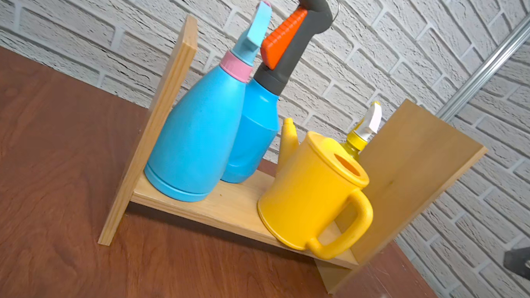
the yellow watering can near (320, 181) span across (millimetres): 123
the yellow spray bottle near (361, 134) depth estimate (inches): 16.1
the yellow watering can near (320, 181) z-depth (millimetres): 305
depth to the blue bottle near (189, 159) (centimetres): 26.8
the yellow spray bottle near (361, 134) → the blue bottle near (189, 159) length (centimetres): 27.7
